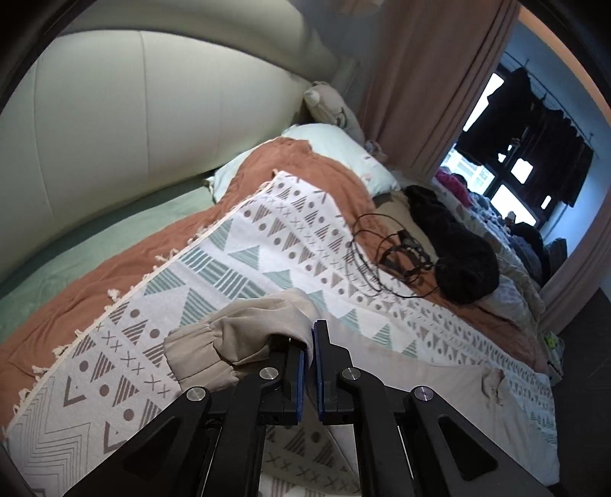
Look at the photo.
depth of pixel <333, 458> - 24.8 centimeters
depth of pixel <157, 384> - 23.0 centimeters
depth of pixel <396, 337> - 47.2 centimeters
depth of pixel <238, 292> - 40.0 centimeters
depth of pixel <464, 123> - 93.5 centimeters
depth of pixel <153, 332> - 27.7 centimeters
